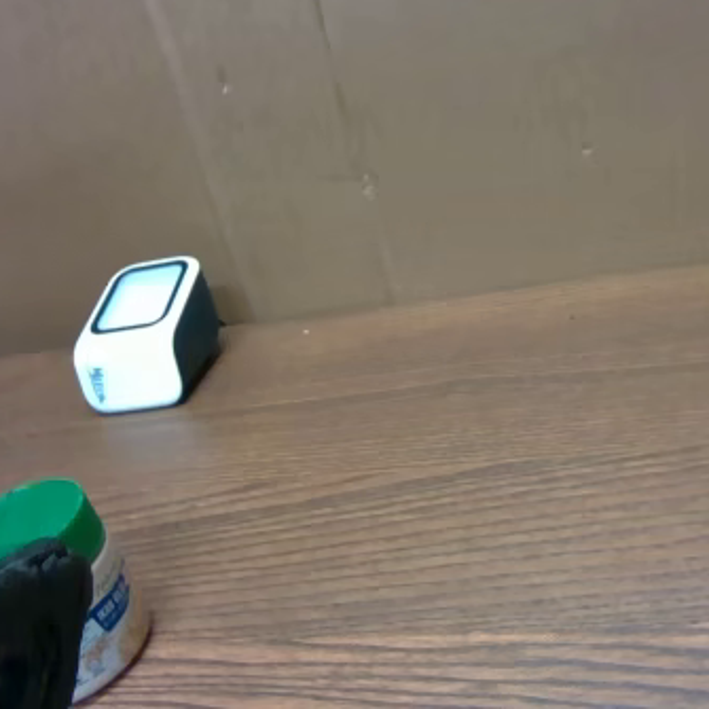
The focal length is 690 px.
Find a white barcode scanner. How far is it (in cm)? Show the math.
Location: (147, 348)
Edges: (76, 347), (218, 323)
Span in the image = sqrt((218 - 76)^2 + (347 - 323)^2) = 144 px
True span ≈ 11.9 cm
Depth = focal length * true span / span in the image = 690 * 11.9 / 144 = 57.0 cm
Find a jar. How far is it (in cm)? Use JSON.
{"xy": [45, 508], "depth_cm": 31.1}
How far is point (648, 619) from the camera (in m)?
0.292
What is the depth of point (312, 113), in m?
0.592
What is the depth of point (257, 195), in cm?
63.4
